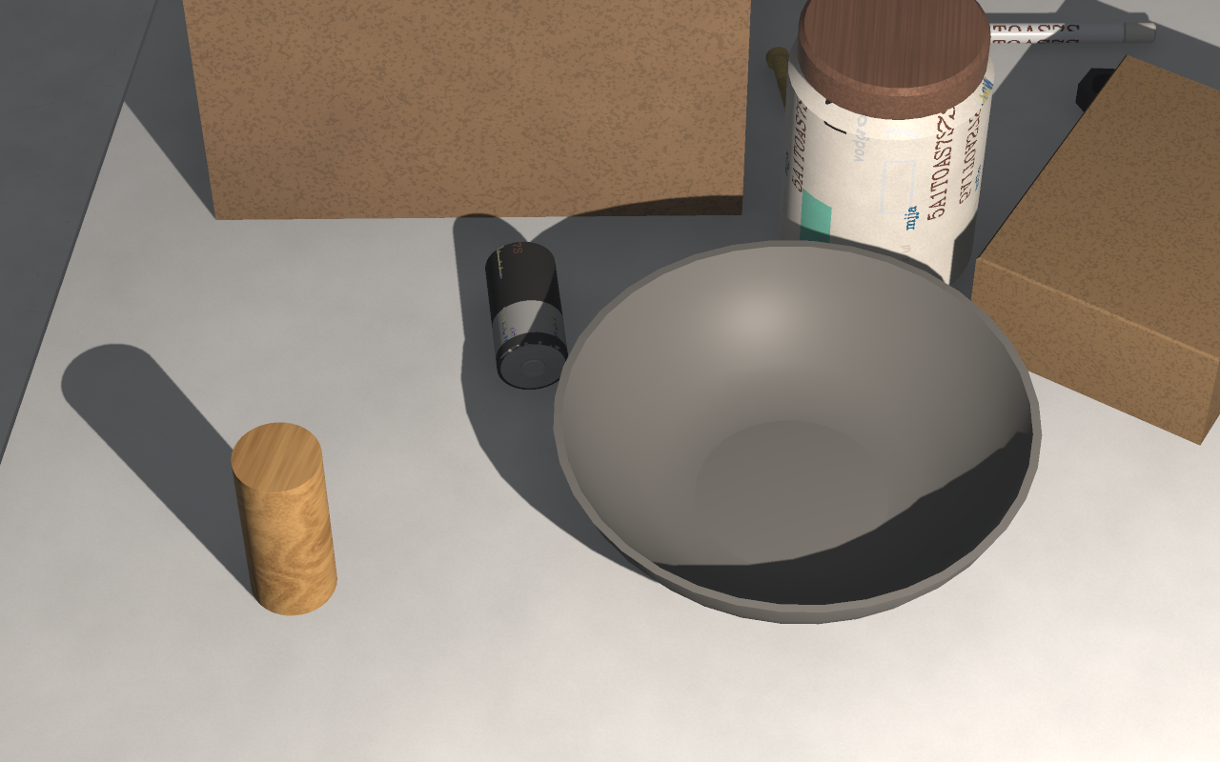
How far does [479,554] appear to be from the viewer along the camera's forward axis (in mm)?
1019

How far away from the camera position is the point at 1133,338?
40.53 inches

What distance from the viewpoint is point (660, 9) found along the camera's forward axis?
104.6 cm

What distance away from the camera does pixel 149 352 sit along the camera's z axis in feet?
3.544

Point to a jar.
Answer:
(887, 129)

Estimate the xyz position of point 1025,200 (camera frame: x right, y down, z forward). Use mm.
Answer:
(149, -65, 1064)

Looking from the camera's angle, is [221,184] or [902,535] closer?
[902,535]

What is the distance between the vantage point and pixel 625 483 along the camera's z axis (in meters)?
1.020

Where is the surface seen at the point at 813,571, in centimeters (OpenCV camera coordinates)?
(6.9, 6.5, 100.8)

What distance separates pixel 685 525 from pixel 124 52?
63.14 inches

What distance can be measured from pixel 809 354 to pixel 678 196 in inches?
3.73

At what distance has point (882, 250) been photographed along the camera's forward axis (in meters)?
1.062

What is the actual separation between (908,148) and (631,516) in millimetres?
160

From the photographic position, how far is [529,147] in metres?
1.097

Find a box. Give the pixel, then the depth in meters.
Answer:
(1121, 254), 1.046 meters

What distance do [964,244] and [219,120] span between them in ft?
0.907

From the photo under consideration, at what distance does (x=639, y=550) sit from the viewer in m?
0.991

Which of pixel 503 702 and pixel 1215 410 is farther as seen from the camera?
pixel 1215 410
